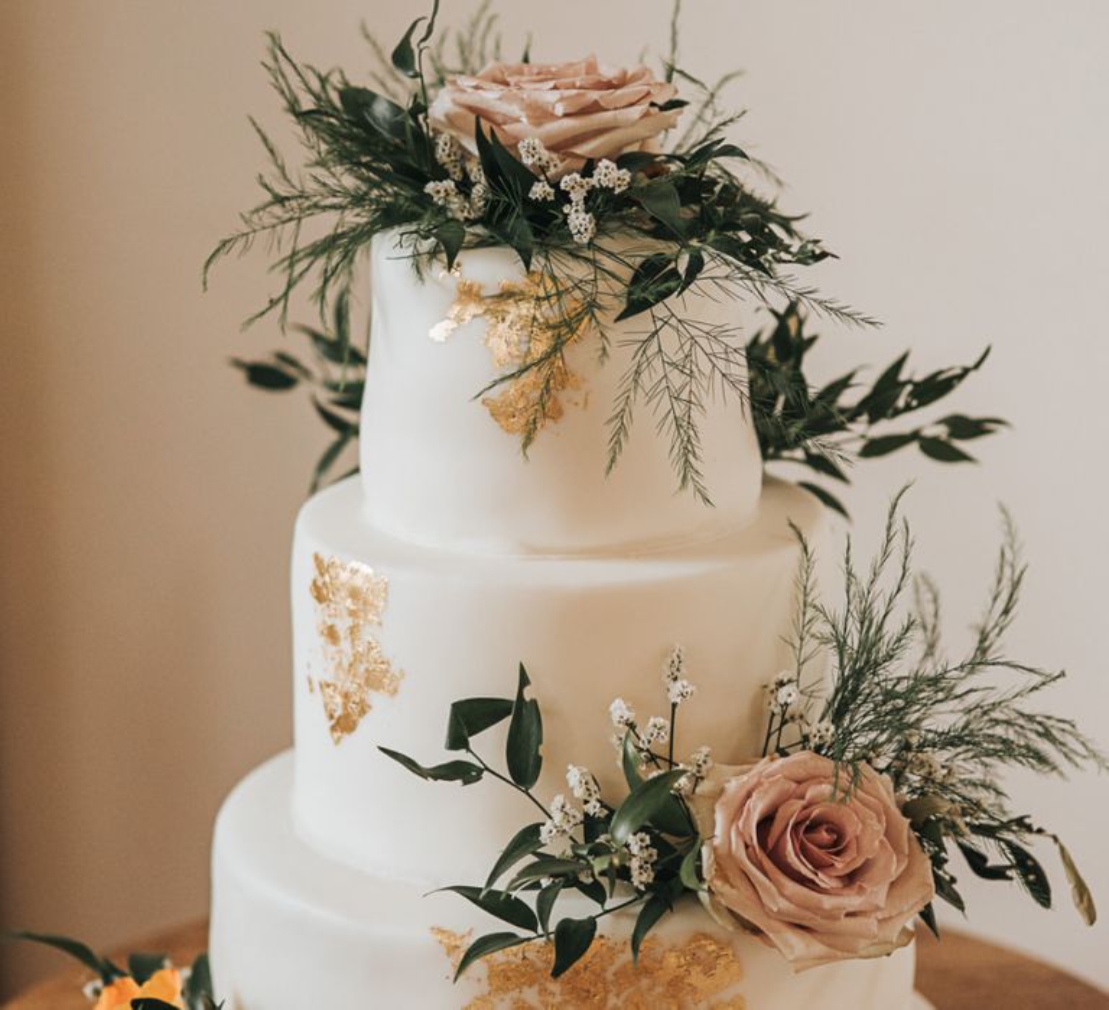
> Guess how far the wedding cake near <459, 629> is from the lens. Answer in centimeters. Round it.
80 centimeters
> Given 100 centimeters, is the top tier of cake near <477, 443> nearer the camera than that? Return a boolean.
true
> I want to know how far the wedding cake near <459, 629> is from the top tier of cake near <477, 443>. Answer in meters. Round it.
0.07 meters
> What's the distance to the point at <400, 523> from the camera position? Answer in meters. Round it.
0.84 meters
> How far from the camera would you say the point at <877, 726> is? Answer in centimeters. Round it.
80 centimeters
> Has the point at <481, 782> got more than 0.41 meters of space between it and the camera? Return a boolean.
true
